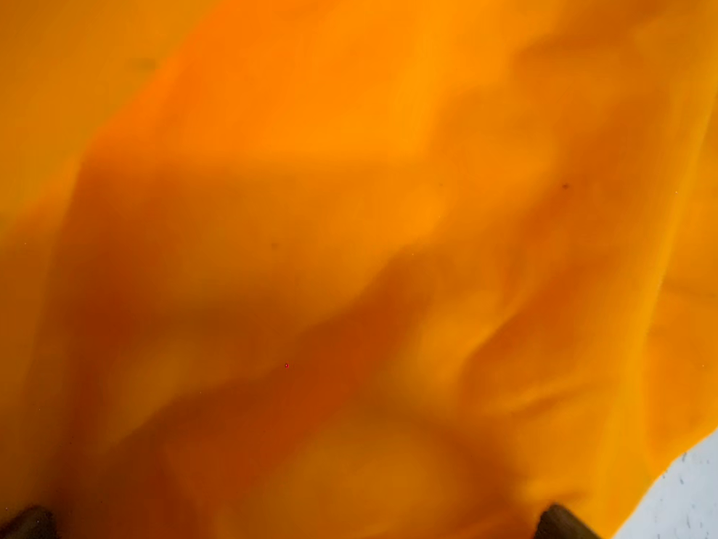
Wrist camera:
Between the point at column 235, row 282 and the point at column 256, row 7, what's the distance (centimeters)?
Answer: About 5.1 cm apart.
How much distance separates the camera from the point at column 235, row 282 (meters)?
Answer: Estimated at 0.098 m.
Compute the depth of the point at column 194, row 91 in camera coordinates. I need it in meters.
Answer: Approximately 0.091 m.
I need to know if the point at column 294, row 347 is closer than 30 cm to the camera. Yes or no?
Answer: yes
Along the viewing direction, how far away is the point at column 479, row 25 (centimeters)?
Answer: About 11.3 cm.
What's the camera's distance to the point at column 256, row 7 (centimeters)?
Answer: The depth is 9.2 cm.
